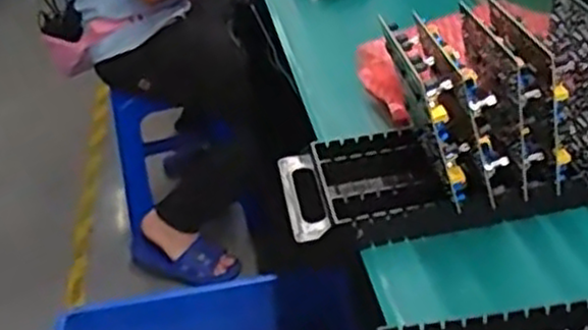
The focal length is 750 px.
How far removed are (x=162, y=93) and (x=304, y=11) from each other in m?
0.59

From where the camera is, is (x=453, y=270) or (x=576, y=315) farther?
(x=453, y=270)

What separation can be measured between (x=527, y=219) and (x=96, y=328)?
3.362 ft

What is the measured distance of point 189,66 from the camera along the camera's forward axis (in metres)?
1.65

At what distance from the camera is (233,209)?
1834 millimetres

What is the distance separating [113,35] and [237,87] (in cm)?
29.3

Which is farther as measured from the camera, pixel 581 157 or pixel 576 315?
pixel 581 157

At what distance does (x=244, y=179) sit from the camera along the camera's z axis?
5.949ft

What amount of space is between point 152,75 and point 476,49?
109.8 cm

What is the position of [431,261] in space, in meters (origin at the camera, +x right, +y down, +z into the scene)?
(0.119, 0.083, 0.649)

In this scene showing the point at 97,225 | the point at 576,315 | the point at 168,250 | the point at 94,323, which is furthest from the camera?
the point at 97,225

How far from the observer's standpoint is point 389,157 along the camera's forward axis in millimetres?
730

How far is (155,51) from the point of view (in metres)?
1.63

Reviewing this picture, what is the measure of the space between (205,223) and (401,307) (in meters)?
1.23

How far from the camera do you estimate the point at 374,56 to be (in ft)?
2.88

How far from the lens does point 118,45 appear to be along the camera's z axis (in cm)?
161.0

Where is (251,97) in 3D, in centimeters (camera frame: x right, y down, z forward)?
(-9.8, -15.7, 174.6)

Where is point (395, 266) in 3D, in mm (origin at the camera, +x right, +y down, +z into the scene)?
(87, 86, 644)

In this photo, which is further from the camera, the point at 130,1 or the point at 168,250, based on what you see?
the point at 168,250

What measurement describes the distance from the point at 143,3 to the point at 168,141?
65.5 centimetres

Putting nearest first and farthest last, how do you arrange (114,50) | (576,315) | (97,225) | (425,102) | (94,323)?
1. (576,315)
2. (425,102)
3. (94,323)
4. (114,50)
5. (97,225)

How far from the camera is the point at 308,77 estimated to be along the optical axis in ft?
3.08

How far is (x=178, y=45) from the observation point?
5.363 ft
